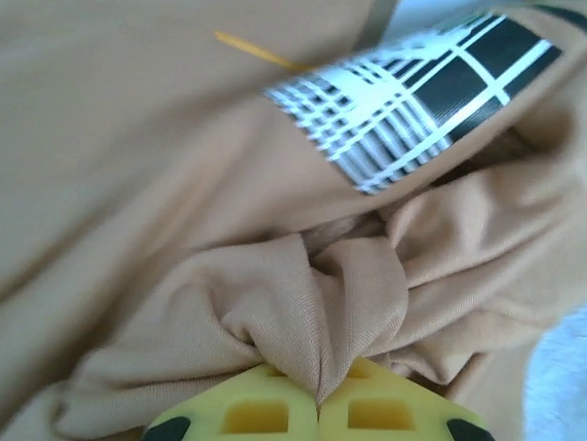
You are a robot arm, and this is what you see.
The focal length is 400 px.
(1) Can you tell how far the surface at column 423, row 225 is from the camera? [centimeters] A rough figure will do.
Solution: 10
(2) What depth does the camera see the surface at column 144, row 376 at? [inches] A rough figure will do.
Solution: 4
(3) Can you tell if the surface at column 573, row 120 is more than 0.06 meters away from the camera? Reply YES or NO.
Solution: YES
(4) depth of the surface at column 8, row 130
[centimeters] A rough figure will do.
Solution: 16
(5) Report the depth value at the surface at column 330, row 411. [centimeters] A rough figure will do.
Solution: 7
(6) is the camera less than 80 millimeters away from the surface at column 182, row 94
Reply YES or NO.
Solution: NO
